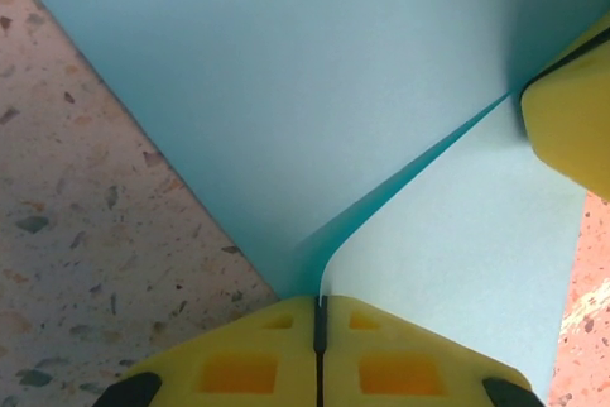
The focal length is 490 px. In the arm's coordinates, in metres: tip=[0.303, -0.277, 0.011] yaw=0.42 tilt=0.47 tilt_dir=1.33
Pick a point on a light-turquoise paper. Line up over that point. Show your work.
Light-turquoise paper: at (302, 9)
Going straight down, the gripper lands at: (318, 318)
Gap right in the image ≈ -0.003 m
Gap up in the image ≈ 0.057 m
Image right, in the arm's axes = (cos(yaw), sin(yaw)) = (cos(0.42), sin(0.42)) = (0.913, 0.408)
Image up, in the arm's axes = (-sin(yaw), cos(yaw)) = (-0.408, 0.913)
Move = gap right × image right + gap up × image up = -0.003 × (0.913, 0.408) + 0.057 × (-0.408, 0.913) = (-0.026, 0.051) m
New position = tip + move = (0.303, -0.277) + (-0.026, 0.051) = (0.277, -0.226) m
Distance to move = √((-0.026)² + 0.051²) = 0.057 m
Lined up to begin with (within 0.02 m)? 0.057 ≥ 0.02, so no
